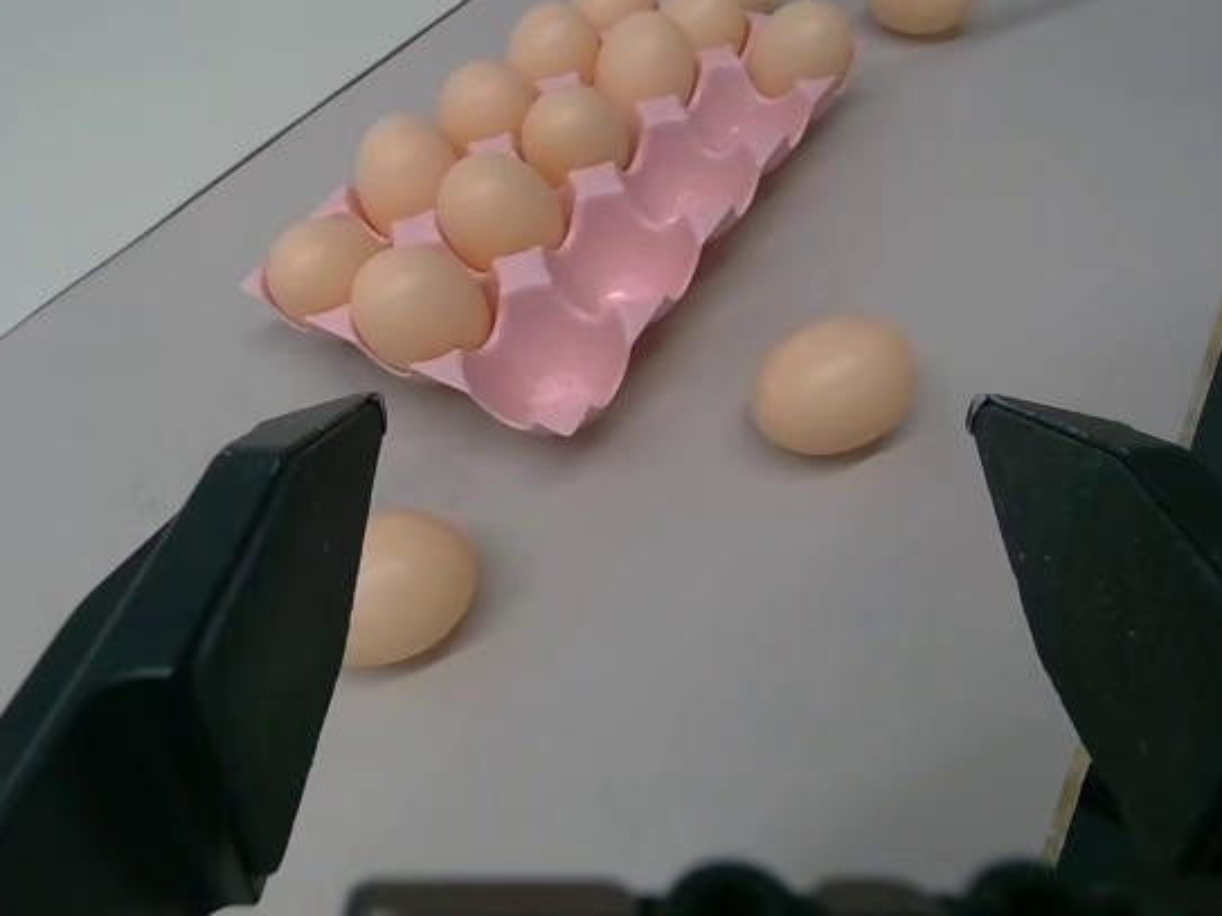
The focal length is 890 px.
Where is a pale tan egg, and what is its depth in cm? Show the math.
Location: (417, 302)
Edges: (352, 318), (479, 287)
Apparent size = √((479 - 352)² + (318 - 287)²) = 131 px
Physical size ≈ 3.9 cm
Distance from the camera = focal length · physical size / apparent size = 890 · 3.9 / 131 = 26.5 cm
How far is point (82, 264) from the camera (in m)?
0.355
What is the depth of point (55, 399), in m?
0.306
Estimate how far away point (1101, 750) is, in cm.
7.9
